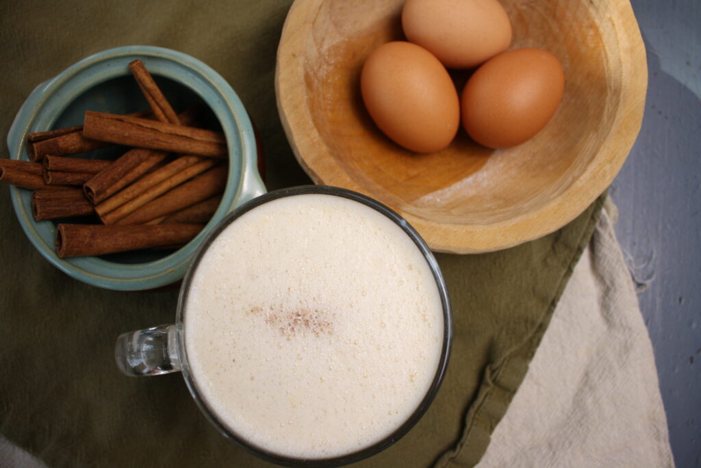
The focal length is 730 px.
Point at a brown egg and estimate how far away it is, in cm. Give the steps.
Pixel: (411, 96)
Edges: (378, 47), (444, 146)
Size in pixels = √((444 − 378)² + (146 − 47)²) = 119 px
True size ≈ 5.5 cm
Distance = focal length × true size / size in pixels = 730 × 5.5 / 119 = 33.7 cm
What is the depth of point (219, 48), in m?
0.371
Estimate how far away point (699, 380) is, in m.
0.408
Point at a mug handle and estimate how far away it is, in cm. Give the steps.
Pixel: (148, 352)
Edges: (114, 356), (177, 347)
Size in pixels = √((177 − 114)² + (356 − 347)²) = 64 px
True size ≈ 2.6 cm
Distance = focal length × true size / size in pixels = 730 × 2.6 / 64 = 29.7 cm
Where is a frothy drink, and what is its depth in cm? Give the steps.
Pixel: (314, 326)
Edges: (308, 457), (318, 194)
Size in pixels = √((318 − 308)² + (457 − 194)²) = 263 px
True size ≈ 10.1 cm
Distance = focal length × true size / size in pixels = 730 × 10.1 / 263 = 28.0 cm
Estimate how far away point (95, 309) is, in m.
0.361
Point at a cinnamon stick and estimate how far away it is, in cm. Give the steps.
Pixel: (118, 237)
Edges: (56, 241), (200, 229)
Size in pixels = √((200 − 56)² + (241 − 229)²) = 144 px
True size ≈ 6.1 cm
Distance = focal length × true size / size in pixels = 730 × 6.1 / 144 = 30.9 cm
